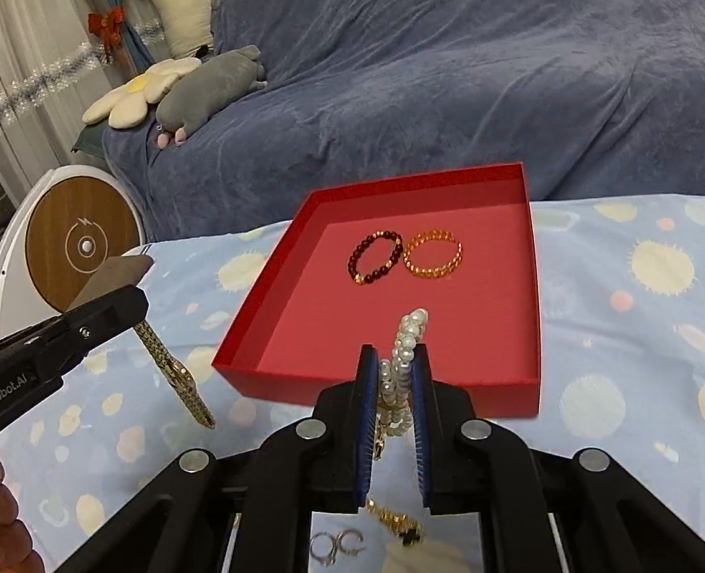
estimated depth of the spot at pixel (x=540, y=222): 34.0 centimeters
distance camera to the spot at pixel (x=419, y=40): 92.9 centimeters
sensor-to-spot at pixel (x=191, y=9) distance: 134.1 centimeters
range the spot at pixel (x=334, y=553) to the spot at pixel (x=419, y=40): 115.6 centimeters
extra depth of the spot at pixel (x=674, y=238) over the spot at pixel (x=473, y=523): 7.1 centimeters
the spot at pixel (x=334, y=553) depth from viewpoint: 20.2 centimeters
d(the spot at pixel (x=182, y=87), the spot at pixel (x=473, y=523)): 133.8 centimeters
the spot at pixel (x=182, y=87) z-depth: 106.0 centimeters
